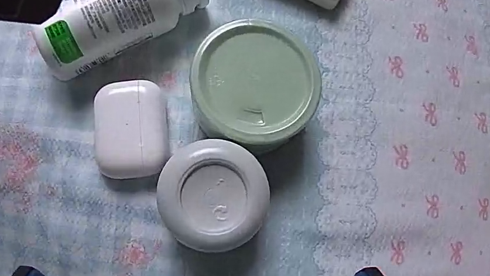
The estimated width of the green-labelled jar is 6.7 centimetres.
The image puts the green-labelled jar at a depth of 18.0 centimetres.
